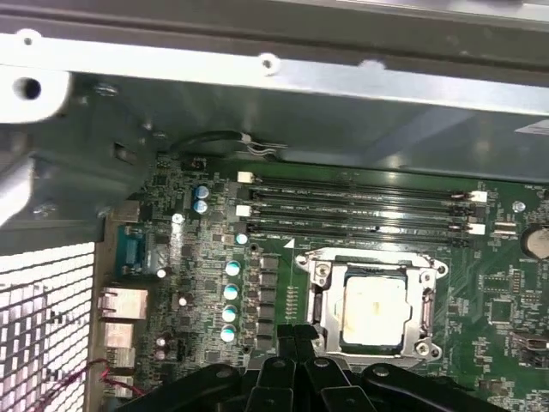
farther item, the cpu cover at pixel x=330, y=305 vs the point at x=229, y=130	The cpu cover at pixel x=330, y=305.
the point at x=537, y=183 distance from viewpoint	231 millimeters.
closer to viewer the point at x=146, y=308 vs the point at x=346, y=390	The point at x=346, y=390.
